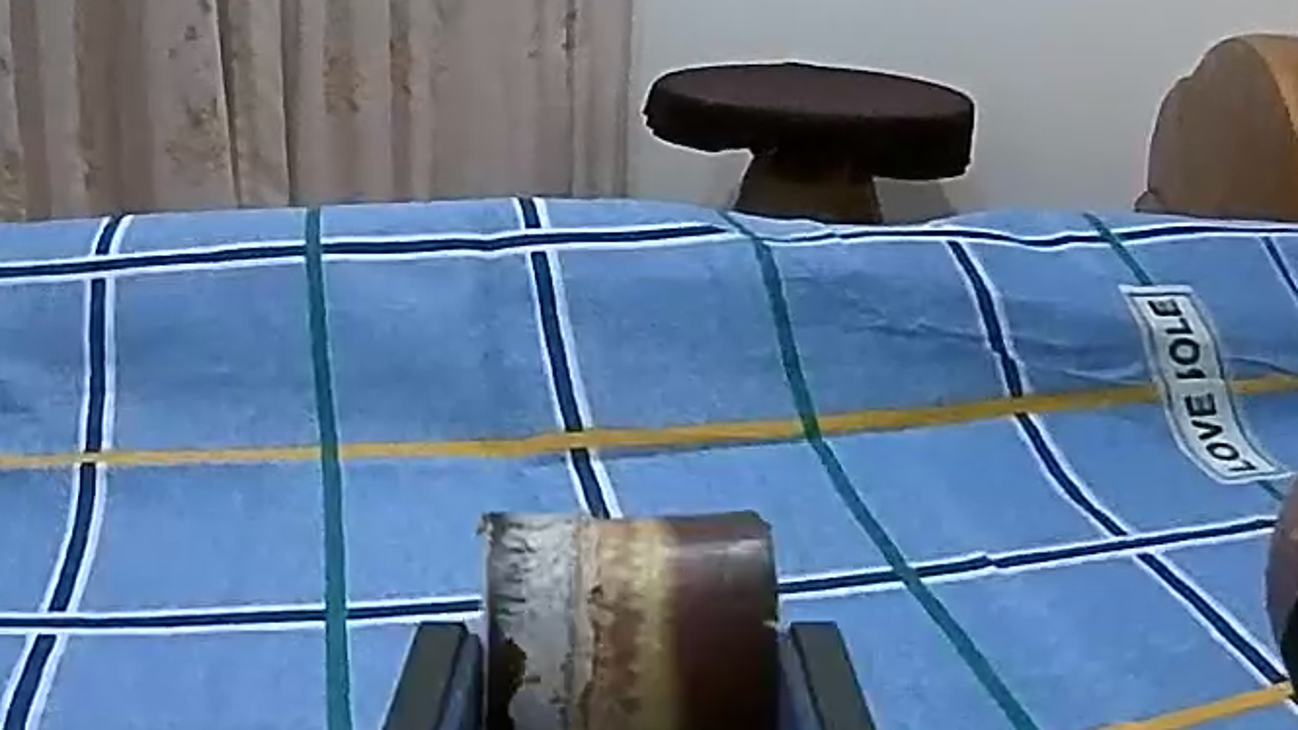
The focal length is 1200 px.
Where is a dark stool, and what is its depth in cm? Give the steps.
Location: (824, 127)
Edge pixels: (648, 126), (969, 157)
Span in the image = √((969 - 648)² + (157 - 126)²) = 322 px
Real span ≈ 58.6 cm
Distance from the camera = focal length × real span / span in the image = 1200 × 58.6 / 322 = 218.4 cm
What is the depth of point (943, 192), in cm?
252.7
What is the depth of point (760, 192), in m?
2.217
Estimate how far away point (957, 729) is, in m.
0.259
